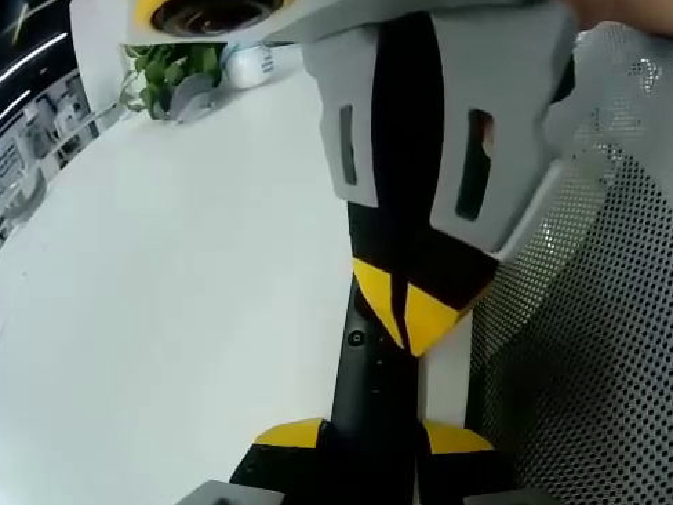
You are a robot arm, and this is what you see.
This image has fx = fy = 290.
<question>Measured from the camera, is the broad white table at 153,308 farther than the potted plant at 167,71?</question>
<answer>no</answer>
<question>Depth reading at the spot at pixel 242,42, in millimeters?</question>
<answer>477 millimeters</answer>
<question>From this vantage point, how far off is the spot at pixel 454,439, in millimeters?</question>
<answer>76 millimeters</answer>
